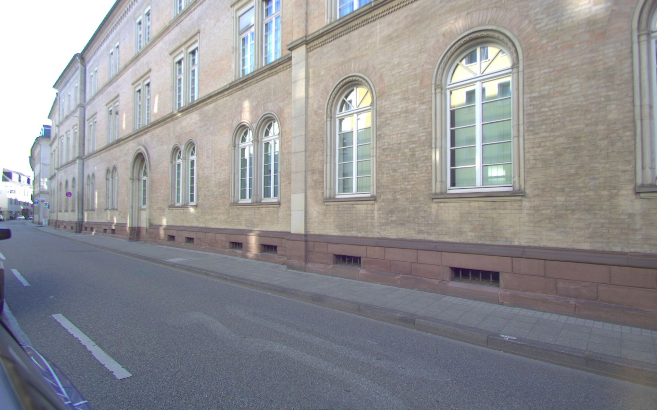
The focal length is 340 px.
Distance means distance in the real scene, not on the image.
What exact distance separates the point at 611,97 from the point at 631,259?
2154 millimetres

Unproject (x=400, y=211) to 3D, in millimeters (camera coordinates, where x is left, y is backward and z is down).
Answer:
(-1570, -6952, 149)

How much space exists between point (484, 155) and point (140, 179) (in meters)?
19.1

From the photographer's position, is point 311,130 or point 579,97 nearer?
point 579,97

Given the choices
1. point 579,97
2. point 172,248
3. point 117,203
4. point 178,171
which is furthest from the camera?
point 117,203

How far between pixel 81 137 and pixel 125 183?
11.4m

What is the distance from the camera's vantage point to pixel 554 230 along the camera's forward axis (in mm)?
5120

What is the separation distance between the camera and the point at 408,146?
684 cm

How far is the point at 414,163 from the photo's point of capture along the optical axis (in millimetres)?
6757

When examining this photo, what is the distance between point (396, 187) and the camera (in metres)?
7.04

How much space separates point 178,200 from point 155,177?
220cm

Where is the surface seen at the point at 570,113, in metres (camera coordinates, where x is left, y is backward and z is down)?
(-3.64, -5.03, -1.29)

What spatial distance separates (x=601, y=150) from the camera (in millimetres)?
4786

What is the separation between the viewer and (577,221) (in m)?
4.92

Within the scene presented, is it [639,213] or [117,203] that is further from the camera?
[117,203]

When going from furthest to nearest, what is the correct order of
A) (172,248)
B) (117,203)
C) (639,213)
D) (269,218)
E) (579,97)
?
1. (117,203)
2. (172,248)
3. (269,218)
4. (579,97)
5. (639,213)

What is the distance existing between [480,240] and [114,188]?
2324 centimetres

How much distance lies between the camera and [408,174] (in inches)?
269

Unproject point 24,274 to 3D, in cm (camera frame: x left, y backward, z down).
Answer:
(740, -844, 170)

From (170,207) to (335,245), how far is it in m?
10.3

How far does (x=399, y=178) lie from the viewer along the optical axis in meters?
6.97

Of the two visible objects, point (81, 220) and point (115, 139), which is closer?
point (115, 139)

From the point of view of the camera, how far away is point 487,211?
5796 mm
